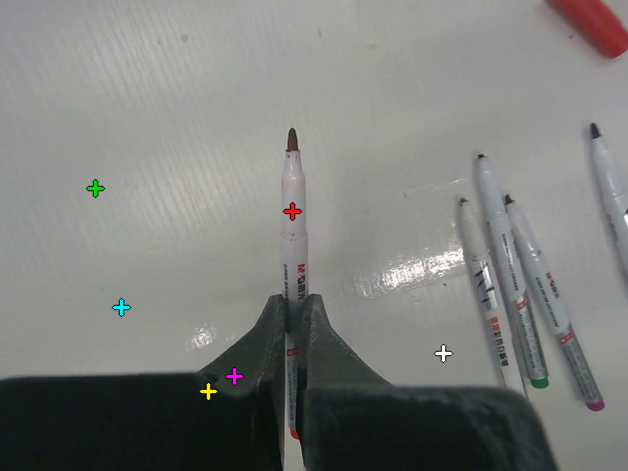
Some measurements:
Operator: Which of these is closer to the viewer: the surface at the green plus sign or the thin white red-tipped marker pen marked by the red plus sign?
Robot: the thin white red-tipped marker pen marked by the red plus sign
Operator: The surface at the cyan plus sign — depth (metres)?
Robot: 0.199 meters
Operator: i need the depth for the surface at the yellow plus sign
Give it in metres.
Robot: 0.037 meters
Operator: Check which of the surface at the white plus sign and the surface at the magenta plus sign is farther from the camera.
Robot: the surface at the white plus sign
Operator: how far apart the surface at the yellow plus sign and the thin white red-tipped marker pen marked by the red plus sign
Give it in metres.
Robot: 0.091 meters
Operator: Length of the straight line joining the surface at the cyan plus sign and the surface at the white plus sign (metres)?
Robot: 0.173 meters
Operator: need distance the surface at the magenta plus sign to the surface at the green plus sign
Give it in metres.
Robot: 0.151 meters
